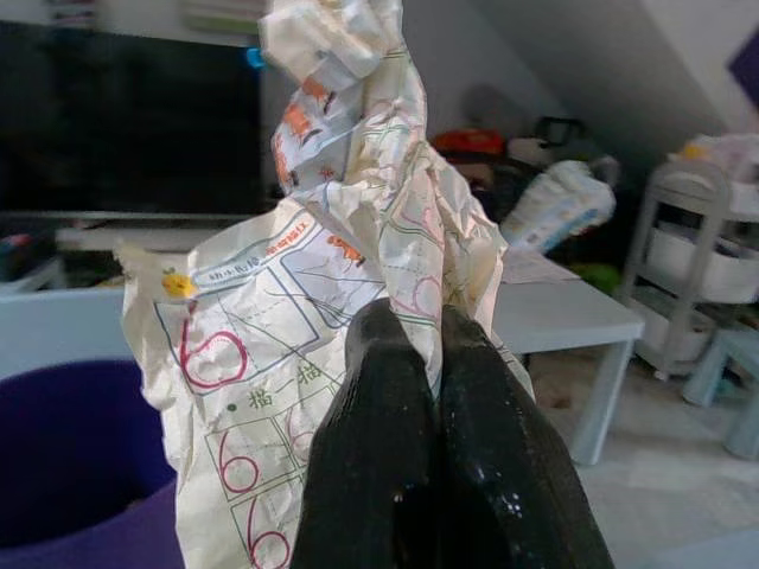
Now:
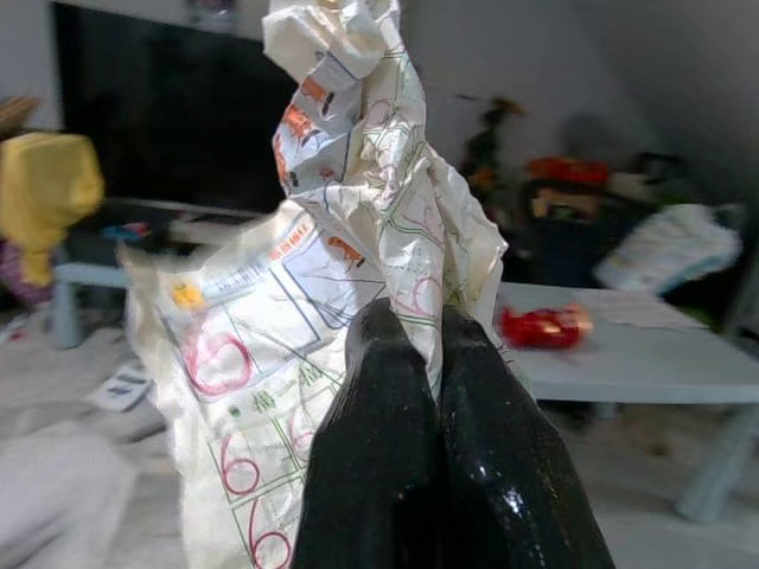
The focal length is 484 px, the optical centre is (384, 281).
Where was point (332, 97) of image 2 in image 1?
moved
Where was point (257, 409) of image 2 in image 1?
moved
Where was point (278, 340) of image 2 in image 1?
moved
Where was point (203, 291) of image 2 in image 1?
moved
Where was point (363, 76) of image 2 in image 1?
moved
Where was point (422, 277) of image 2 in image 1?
moved
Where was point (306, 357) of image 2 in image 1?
moved
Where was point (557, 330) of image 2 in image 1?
hidden
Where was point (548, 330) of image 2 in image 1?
hidden
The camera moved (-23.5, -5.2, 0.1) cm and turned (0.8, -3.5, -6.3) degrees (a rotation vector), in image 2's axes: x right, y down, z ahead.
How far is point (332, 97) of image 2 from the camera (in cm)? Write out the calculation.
Same point in image 1: it moved, so can't triangulate
Estimated depth ≈ 10.7 cm
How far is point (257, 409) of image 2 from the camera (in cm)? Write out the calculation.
Same point in image 1: it moved, so can't triangulate
Estimated depth ≈ 12.6 cm
